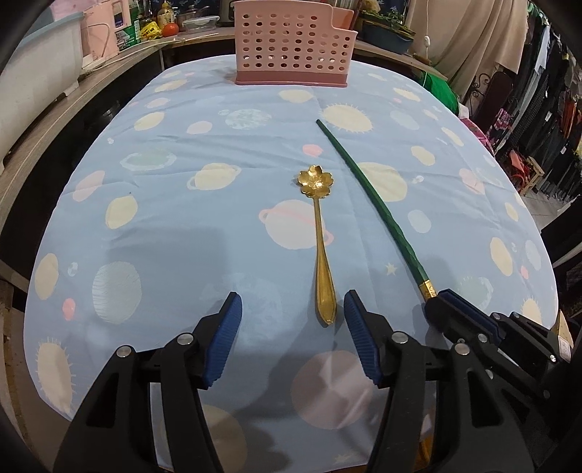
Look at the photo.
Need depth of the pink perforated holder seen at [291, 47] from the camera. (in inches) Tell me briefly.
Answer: Looks like 9.5 inches.
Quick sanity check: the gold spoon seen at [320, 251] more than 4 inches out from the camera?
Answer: yes
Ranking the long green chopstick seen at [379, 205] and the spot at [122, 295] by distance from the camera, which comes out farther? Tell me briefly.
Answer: The long green chopstick seen at [379, 205] is farther.
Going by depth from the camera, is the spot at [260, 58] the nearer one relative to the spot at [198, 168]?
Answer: no
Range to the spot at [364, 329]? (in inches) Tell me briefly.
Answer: Maybe 3.4 inches.
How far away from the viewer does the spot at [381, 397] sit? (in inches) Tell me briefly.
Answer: Close to 3.9 inches.
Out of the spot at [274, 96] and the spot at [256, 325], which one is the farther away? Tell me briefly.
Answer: That would be the spot at [274, 96].
